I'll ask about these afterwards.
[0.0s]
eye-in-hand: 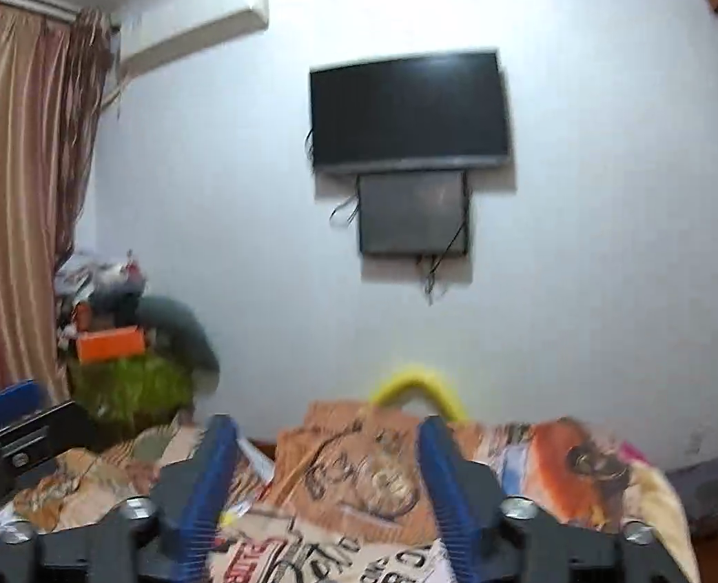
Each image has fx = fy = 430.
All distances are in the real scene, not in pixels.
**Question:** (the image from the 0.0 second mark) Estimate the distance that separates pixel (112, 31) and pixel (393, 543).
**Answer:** 277 centimeters

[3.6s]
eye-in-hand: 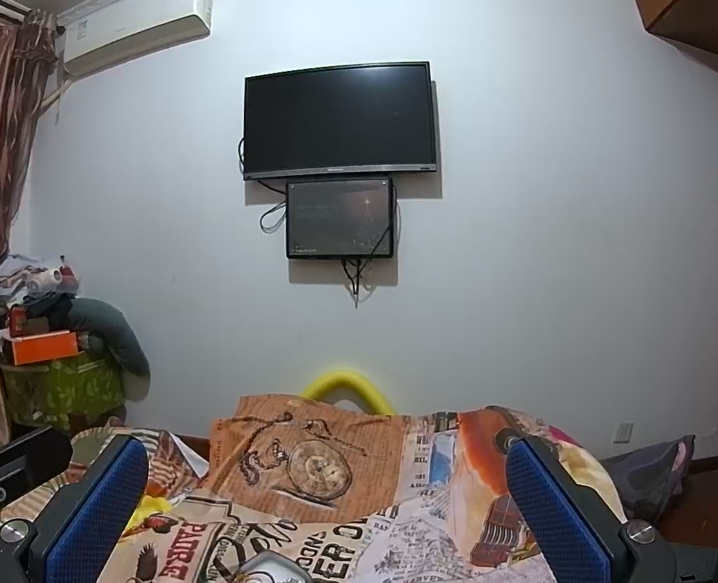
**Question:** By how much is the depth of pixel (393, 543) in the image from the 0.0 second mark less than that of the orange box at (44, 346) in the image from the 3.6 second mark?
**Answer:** 68 centimeters

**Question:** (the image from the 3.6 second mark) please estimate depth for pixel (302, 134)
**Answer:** 152 centimeters

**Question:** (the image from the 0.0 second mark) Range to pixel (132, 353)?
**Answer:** 150 centimeters

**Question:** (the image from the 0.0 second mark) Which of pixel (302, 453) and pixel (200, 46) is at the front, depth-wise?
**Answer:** Pixel (302, 453)

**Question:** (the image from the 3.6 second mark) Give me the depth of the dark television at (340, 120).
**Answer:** 150 centimeters

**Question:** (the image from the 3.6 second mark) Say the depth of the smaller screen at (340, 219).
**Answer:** 152 centimeters

